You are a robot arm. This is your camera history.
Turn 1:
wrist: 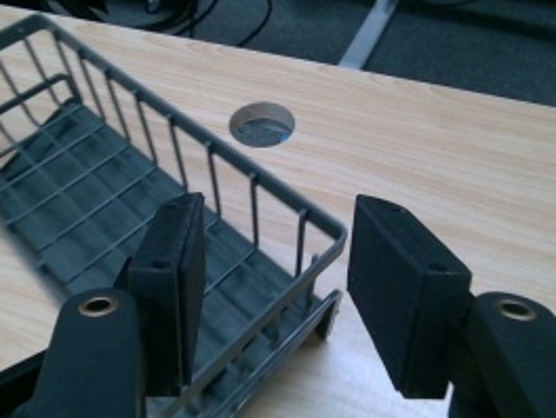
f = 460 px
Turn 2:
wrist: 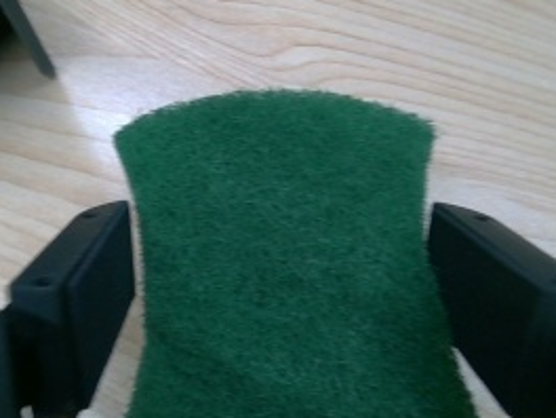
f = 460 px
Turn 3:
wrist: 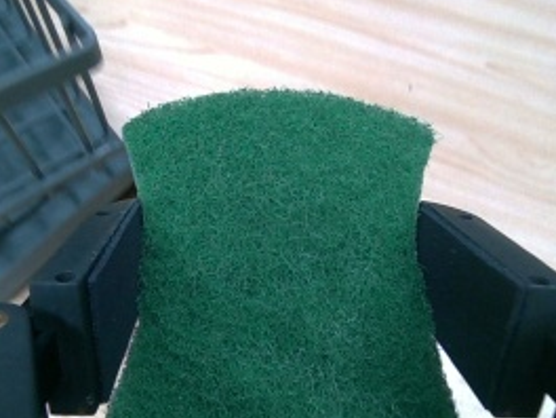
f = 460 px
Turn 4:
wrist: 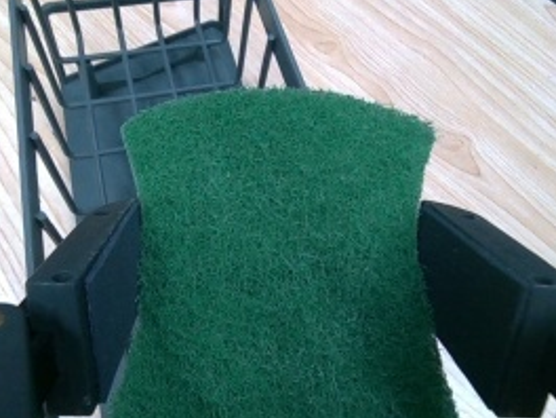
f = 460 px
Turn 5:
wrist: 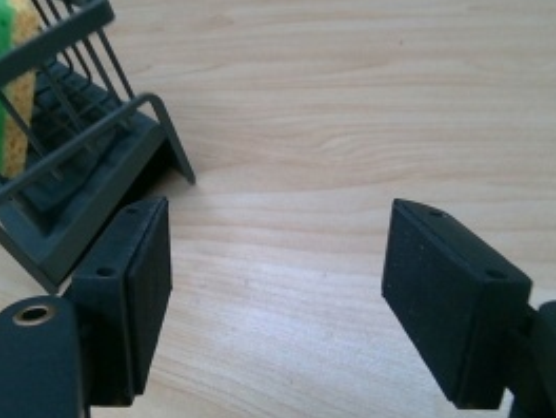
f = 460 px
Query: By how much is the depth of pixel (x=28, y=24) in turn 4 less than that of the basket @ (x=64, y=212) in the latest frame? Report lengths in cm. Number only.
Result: 5.5
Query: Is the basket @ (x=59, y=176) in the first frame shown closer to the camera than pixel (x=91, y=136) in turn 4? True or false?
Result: false
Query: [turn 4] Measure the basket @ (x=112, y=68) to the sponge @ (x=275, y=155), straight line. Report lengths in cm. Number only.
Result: 17.8
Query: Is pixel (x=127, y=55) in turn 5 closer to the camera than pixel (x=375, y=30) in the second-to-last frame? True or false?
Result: false
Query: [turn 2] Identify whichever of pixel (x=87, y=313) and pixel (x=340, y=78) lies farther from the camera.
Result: pixel (x=340, y=78)
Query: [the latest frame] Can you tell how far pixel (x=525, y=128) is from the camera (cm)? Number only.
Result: 22.4
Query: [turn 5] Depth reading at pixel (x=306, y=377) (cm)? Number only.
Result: 16.5
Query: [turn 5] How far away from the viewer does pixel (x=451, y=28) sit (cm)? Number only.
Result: 29.5
